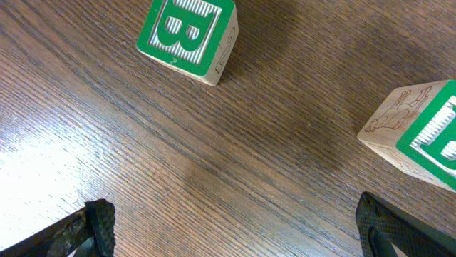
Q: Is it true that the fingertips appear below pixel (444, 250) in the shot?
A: No.
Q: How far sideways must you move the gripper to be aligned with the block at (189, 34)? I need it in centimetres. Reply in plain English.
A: Probably 1.5 cm left.
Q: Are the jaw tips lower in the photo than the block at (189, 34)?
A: Yes.
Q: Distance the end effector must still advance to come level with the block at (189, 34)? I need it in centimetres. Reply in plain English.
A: Something like 2.8 cm.
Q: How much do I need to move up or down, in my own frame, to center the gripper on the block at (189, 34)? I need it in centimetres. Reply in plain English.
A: Nudge it 6.5 cm up.
